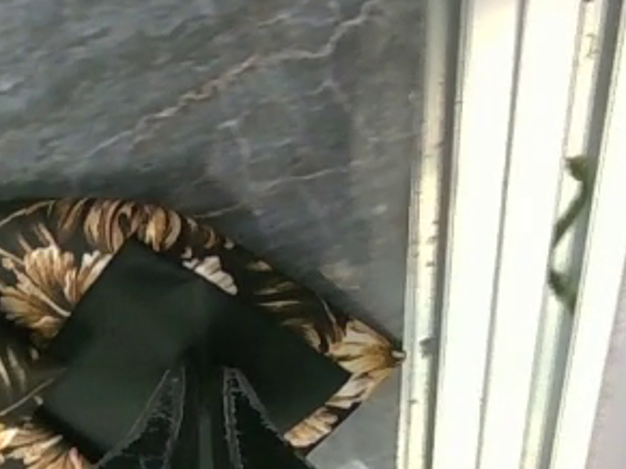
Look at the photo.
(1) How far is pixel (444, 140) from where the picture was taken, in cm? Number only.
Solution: 15.0
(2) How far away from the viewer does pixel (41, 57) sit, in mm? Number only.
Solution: 122
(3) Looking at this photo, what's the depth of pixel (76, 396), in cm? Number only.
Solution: 14.0
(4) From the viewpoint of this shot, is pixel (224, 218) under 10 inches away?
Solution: yes
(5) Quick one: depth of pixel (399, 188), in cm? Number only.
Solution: 13.8
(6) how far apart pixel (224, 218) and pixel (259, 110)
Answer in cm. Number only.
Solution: 1.9
